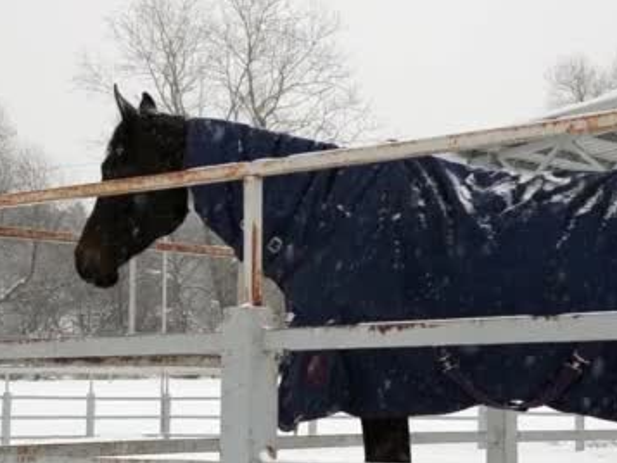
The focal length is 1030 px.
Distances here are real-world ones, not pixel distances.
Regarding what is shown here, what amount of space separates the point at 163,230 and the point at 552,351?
1590mm

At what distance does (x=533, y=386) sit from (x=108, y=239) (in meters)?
1.70

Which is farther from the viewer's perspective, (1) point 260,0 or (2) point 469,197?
(1) point 260,0

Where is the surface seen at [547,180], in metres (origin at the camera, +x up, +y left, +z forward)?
(0.15, -0.71, 3.03)

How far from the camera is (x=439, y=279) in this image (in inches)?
116

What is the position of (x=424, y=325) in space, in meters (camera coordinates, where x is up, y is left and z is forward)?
(-0.21, -0.26, 2.33)

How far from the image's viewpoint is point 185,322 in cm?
2913

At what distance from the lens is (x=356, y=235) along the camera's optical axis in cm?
306

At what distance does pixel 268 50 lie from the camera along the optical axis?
3025cm

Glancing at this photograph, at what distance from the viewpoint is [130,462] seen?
2721mm

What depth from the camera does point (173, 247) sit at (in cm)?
442

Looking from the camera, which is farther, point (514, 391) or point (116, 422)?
point (116, 422)

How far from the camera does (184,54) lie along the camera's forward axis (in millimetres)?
30728

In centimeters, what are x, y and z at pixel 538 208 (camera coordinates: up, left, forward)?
(7, -66, 293)

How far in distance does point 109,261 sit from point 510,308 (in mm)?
1564

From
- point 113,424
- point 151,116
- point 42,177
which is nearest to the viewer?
point 151,116

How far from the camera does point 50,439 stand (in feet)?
42.7

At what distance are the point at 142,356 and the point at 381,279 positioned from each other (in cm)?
75

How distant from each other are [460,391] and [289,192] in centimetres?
84

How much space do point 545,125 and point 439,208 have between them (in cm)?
83

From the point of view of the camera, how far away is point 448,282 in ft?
9.60

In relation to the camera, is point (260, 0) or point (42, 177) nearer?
point (260, 0)

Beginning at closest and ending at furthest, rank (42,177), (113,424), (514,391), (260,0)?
(514,391)
(113,424)
(260,0)
(42,177)
